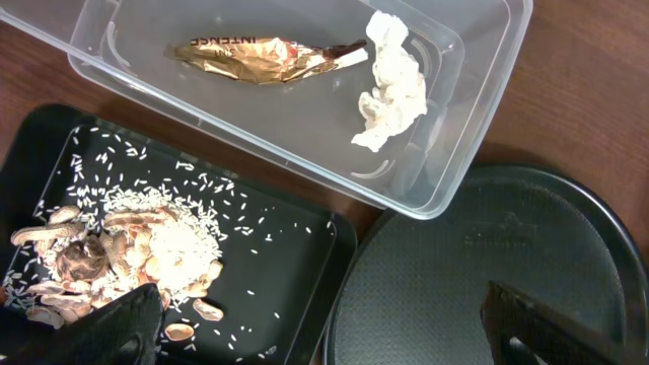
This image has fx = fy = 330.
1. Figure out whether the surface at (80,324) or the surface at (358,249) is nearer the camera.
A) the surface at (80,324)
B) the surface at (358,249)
A
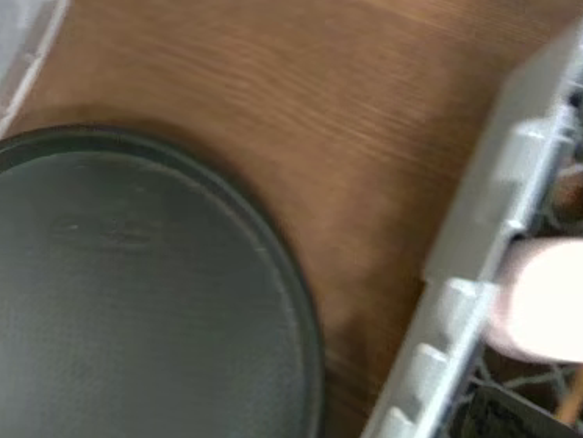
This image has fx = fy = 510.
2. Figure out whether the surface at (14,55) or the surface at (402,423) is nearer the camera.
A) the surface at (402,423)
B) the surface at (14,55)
A
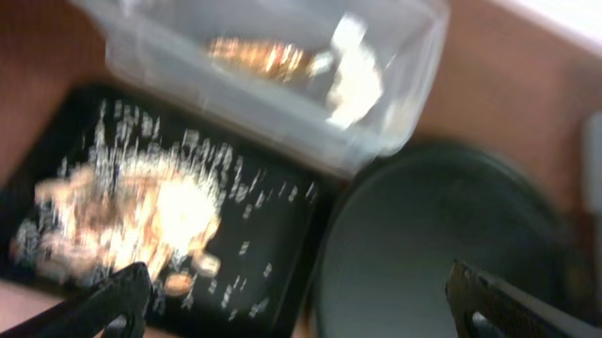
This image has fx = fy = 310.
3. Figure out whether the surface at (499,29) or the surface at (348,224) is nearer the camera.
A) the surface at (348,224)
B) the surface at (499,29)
A
